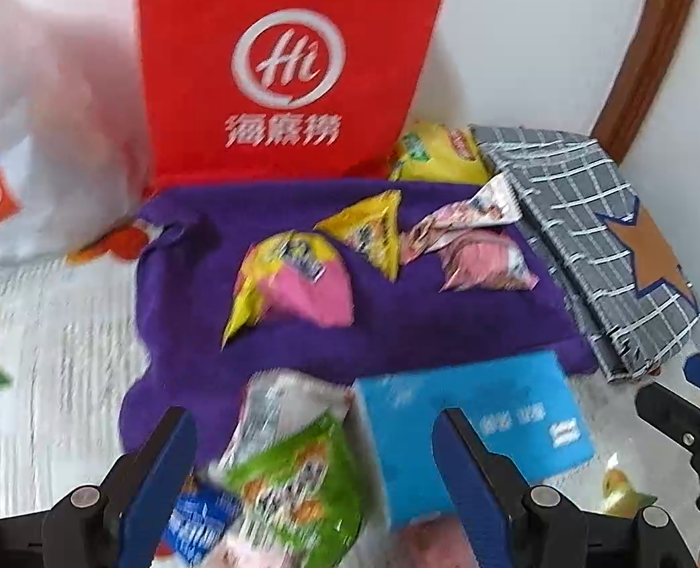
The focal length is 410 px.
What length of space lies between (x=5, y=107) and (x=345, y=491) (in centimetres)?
30.7

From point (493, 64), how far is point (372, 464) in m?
0.502

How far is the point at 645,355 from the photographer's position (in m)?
0.323

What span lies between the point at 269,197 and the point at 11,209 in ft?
0.738

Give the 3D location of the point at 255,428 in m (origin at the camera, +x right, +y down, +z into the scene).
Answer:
(-0.052, 0.081, 0.218)

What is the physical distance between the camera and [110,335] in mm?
271

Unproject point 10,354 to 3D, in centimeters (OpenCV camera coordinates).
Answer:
(-26.0, 5.1, 23.6)

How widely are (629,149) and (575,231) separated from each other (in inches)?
13.02

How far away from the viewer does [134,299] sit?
11.66 inches

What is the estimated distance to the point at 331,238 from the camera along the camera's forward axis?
373mm

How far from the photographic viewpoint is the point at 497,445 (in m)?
0.216

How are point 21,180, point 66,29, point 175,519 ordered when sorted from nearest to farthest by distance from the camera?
point 175,519 → point 21,180 → point 66,29

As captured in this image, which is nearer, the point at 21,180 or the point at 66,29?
the point at 21,180

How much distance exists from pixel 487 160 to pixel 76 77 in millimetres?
424

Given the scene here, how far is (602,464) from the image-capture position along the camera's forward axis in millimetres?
280

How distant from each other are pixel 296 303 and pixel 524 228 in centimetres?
29.9

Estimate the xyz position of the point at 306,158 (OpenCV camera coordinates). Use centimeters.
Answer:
(-3.8, -11.3, 35.9)

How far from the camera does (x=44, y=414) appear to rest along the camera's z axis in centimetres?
21.7

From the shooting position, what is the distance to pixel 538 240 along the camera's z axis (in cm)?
40.8

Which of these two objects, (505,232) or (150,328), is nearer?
(150,328)

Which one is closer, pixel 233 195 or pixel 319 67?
pixel 319 67

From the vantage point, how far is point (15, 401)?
0.216 meters

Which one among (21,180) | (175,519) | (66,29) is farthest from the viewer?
(66,29)
